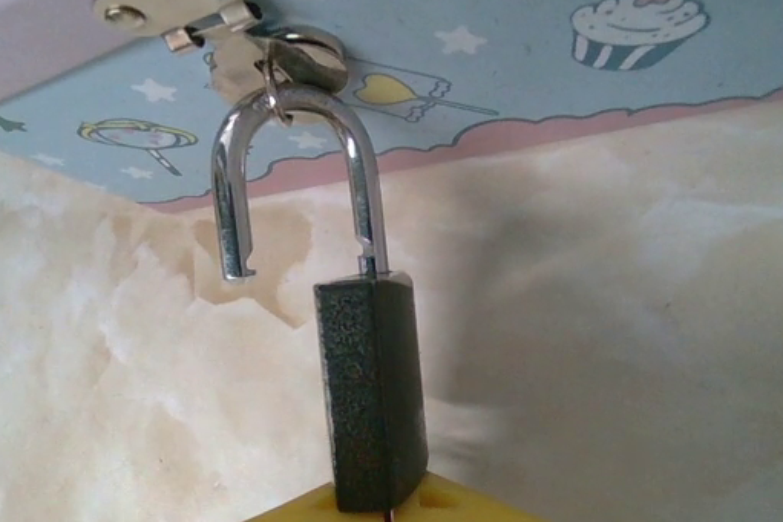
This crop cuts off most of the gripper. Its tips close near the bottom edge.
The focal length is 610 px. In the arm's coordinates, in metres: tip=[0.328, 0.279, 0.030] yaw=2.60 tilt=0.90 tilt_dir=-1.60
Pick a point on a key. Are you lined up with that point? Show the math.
Key: at (388, 521)
Going straight down, the gripper lands at: (441, 495)
Offset right in the image ≈ 0.011 m (measured parallel to the ground, though from here the point appears left of the landing spot)
Offset up in the image ≈ -0.001 m
Image right, in the arm's axes = (cos(yaw), sin(yaw)) = (cos(2.60), sin(2.60)) = (-0.857, 0.516)
Image up, in the arm's axes = (-sin(yaw), cos(yaw)) = (-0.516, -0.857)
Move = offset right * image right + offset up * image up = 0.011 * (-0.857, 0.516) + (-0.001) * (-0.516, -0.857) = (-0.009, 0.007) m
Goal = tip + move = (0.328, 0.279) + (-0.009, 0.007) = (0.319, 0.286) m
Length of the move = sqrt((-0.009)^2 + 0.007^2) = 0.011 m
Lined up (within 0.02 m)? 0.011 < 0.02, so yes
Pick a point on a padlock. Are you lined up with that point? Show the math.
Padlock: at (373, 391)
Going straight down, the gripper lands at: (441, 495)
Offset right in the image ≈ 0.011 m (measured parallel to the ground, though from here the point appears left of the landing spot)
Offset up in the image ≈ 0.015 m
Image right, in the arm's axes = (cos(yaw), sin(yaw)) = (cos(2.60), sin(2.60)) = (-0.857, 0.516)
Image up, in the arm's axes = (-sin(yaw), cos(yaw)) = (-0.516, -0.857)
Move = offset right * image right + offset up * image up = 0.011 * (-0.857, 0.516) + 0.015 * (-0.516, -0.857) = (-0.017, -0.007) m
Goal = tip + move = (0.328, 0.279) + (-0.017, -0.007) = (0.311, 0.272) m
Length of the move = sqrt((-0.017)^2 + (-0.007)^2) = 0.018 m
Lined up (within 0.02 m)? 0.018 < 0.02, so yes
